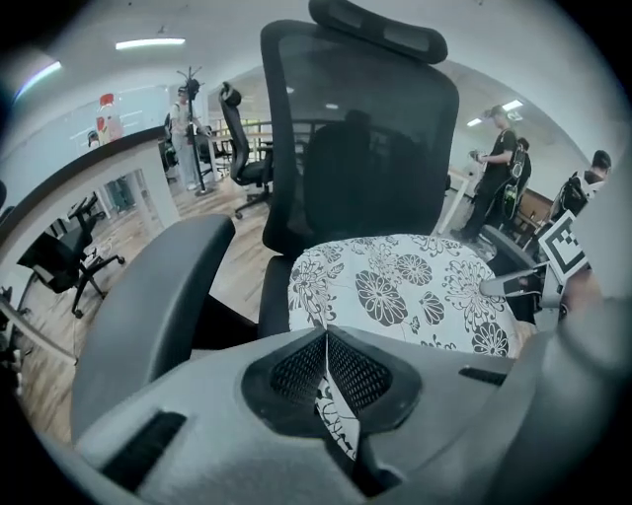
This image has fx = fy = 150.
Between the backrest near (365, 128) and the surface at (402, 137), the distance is 9.1 centimetres.
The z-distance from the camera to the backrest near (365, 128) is 23.6 centimetres.
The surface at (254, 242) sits 102.0 centimetres from the camera.
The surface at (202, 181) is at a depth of 170.9 centimetres.
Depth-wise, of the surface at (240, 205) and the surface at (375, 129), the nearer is the surface at (375, 129).
